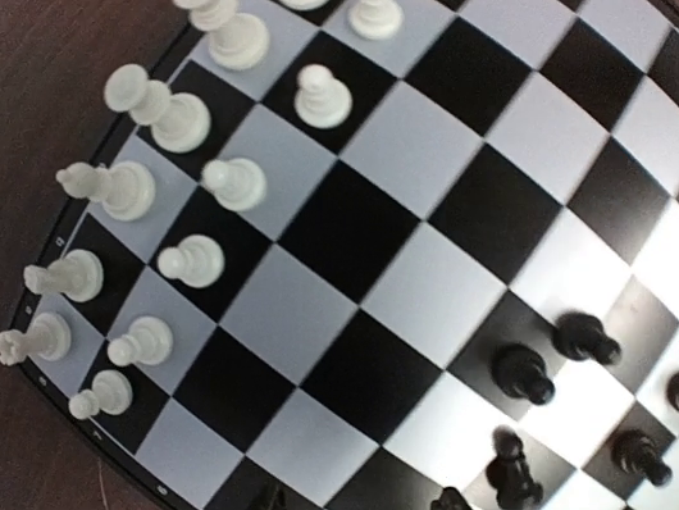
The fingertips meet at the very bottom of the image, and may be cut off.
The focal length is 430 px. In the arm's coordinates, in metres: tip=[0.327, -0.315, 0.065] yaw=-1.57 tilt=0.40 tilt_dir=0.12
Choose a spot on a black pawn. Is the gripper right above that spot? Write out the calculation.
Black pawn: at (580, 338)
Going straight down, the gripper lands at: (365, 447)
Error right in the image ≈ 0.065 m
Error up in the image ≈ 0.037 m
Image right, in the arm's axes = (cos(yaw), sin(yaw)) = (cos(-1.57), sin(-1.57)) = (0.001, -1.000)
Image up, in the arm's axes = (-sin(yaw), cos(yaw)) = (1.000, 0.001)
Move = error right × image right + error up × image up = 0.065 × (0.001, -1.000) + 0.037 × (1.000, 0.001) = (0.037, -0.065) m
Goal = tip + move = (0.327, -0.315) + (0.037, -0.065) = (0.364, -0.380) m
Length of the move = √(0.037² + (-0.065)²) = 0.075 m
Lined up (within 0.02 m)? 0.075 ≥ 0.02, so no
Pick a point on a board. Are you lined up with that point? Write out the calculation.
Board: at (538, 159)
Going straight down, the gripper lands at: (365, 447)
Error right in the image ≈ 0.054 m
Error up in the image ≈ 0.091 m
Image right, in the arm's axes = (cos(yaw), sin(yaw)) = (cos(-1.57), sin(-1.57)) = (0.001, -1.000)
Image up, in the arm's axes = (-sin(yaw), cos(yaw)) = (1.000, 0.001)
Move = error right × image right + error up × image up = 0.054 × (0.001, -1.000) + 0.091 × (1.000, 0.001) = (0.091, -0.054) m
Goal = tip + move = (0.327, -0.315) + (0.091, -0.054) = (0.418, -0.369) m
Length of the move = √(0.091² + (-0.054)²) = 0.106 m
Lined up (within 0.02 m)? 0.106 ≥ 0.02, so no
